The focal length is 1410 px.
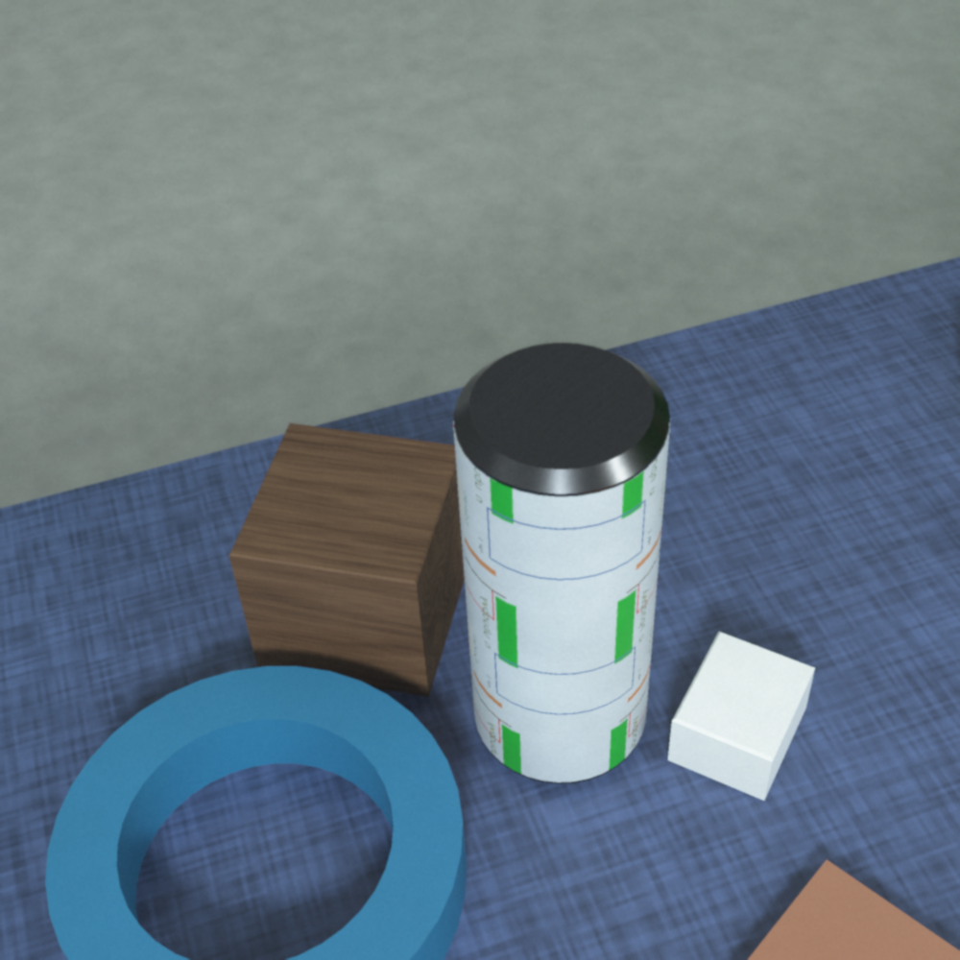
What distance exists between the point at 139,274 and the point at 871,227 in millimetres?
1101

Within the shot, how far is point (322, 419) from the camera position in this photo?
1874 millimetres

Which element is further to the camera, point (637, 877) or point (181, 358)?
point (181, 358)

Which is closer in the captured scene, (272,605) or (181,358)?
(272,605)

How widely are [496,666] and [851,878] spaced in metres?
0.11

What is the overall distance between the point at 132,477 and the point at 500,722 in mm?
188

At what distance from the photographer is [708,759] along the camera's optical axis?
415mm

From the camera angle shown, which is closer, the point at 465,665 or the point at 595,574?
the point at 595,574

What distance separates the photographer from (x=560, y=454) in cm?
33.0

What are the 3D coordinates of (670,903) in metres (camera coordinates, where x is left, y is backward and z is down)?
(-0.053, -0.394, 0.119)

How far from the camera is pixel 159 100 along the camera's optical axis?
2444 mm

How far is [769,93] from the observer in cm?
238.4

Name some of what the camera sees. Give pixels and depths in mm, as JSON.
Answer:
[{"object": "block", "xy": [740, 714], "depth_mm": 410}]

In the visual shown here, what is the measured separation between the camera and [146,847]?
0.41m

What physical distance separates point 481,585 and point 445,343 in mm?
1619

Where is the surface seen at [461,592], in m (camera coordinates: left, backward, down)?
(0.006, -0.475, 0.038)

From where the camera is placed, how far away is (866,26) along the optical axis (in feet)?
8.29

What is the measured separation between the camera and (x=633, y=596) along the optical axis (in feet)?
1.20
